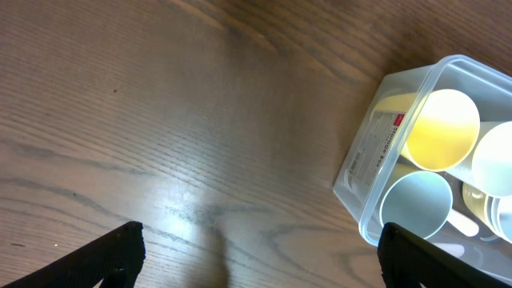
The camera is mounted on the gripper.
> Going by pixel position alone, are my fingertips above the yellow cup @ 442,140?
no
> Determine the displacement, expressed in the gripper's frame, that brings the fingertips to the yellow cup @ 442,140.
18.5cm right / 3.7cm down / 16.3cm forward
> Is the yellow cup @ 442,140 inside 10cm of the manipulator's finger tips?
no
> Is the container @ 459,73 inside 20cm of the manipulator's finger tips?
no
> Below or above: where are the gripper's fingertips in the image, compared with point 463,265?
above
